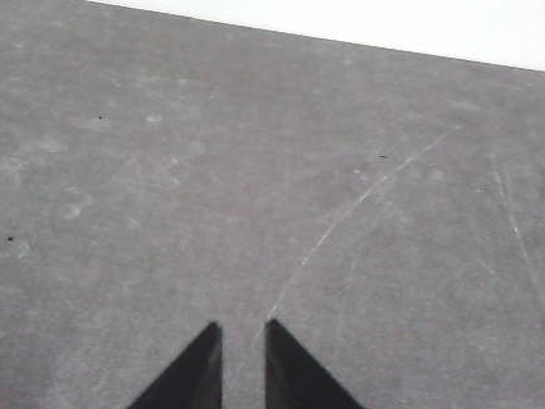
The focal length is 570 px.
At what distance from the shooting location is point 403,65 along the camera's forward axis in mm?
666

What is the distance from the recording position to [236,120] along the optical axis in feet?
1.556

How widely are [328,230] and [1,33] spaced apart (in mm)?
380

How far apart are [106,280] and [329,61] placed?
421mm

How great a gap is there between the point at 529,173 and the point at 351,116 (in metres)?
0.153

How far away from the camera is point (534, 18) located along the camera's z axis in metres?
0.665

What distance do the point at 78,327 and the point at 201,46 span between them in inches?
15.98

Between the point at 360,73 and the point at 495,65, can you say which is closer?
the point at 360,73

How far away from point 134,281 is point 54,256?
0.046 m

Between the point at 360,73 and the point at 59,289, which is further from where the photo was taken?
the point at 360,73

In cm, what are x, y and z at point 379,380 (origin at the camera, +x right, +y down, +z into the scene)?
(5.0, 8.3, 27.5)

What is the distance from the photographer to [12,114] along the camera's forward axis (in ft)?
1.362

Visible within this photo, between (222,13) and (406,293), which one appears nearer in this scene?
(406,293)

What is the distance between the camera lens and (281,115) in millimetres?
497

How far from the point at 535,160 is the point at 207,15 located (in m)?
0.383

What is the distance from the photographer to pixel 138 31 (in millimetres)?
607

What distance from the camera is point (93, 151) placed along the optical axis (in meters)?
0.394

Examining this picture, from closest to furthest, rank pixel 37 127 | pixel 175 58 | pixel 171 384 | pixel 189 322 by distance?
1. pixel 171 384
2. pixel 189 322
3. pixel 37 127
4. pixel 175 58

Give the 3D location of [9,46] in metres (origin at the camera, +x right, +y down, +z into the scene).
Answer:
(-0.240, -0.144, 0.514)

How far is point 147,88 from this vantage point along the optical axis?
49.3cm

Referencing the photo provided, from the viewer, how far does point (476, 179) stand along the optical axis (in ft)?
1.518

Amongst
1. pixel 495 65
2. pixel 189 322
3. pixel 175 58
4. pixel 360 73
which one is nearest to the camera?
pixel 189 322

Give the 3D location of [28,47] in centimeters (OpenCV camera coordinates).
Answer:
(-22.4, -14.4, 51.9)
